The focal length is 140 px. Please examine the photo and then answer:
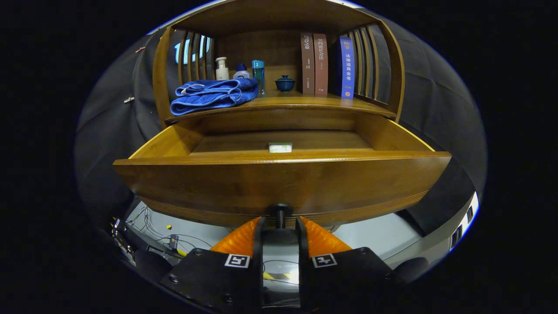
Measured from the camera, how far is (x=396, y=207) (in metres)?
0.149

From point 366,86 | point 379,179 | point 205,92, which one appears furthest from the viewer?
point 366,86

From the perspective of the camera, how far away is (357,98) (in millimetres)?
387

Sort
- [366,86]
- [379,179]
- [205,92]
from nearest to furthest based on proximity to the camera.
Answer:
1. [379,179]
2. [205,92]
3. [366,86]

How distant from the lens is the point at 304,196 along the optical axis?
13.3 cm

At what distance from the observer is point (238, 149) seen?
330 millimetres

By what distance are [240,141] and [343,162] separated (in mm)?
307

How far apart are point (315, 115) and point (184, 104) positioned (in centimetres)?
34.4

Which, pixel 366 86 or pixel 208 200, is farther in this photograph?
pixel 366 86

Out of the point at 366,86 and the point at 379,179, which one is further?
the point at 366,86

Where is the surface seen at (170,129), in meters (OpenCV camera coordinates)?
(-0.238, -0.082, 0.228)

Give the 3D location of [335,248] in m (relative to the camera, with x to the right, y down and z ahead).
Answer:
(0.035, 0.065, 0.074)

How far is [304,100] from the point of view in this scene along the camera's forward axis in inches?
11.07

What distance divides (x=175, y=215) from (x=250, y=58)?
651 mm

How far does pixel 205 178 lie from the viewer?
119mm

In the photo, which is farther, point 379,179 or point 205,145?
point 205,145

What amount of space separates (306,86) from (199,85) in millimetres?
317

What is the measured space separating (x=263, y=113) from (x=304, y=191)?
328 millimetres

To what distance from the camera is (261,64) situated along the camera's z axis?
0.361 meters

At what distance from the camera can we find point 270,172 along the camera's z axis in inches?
4.51

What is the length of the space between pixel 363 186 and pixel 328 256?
95 mm

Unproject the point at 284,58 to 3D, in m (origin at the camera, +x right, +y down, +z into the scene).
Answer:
(0.010, -0.495, 0.436)

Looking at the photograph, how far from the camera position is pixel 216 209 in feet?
0.488
